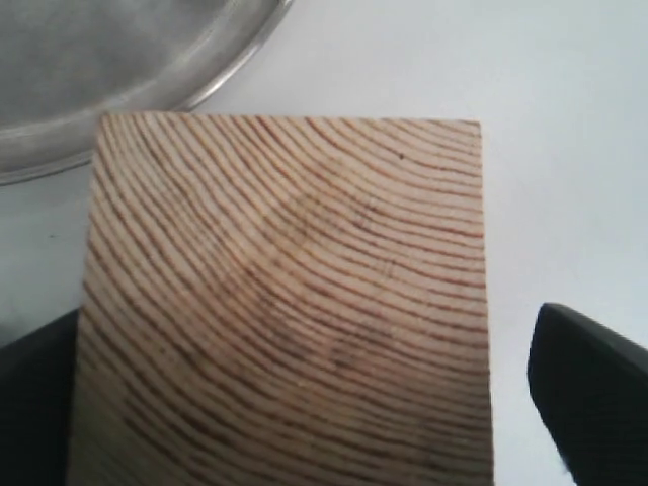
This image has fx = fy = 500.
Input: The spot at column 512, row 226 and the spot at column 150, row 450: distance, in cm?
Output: 14.7 cm
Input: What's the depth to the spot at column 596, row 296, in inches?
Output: 7.3 in
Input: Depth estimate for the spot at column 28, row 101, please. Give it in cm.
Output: 17.6 cm
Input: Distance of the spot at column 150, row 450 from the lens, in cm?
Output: 8.9 cm
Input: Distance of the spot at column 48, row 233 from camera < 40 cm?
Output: yes
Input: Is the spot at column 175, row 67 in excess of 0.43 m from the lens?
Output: no
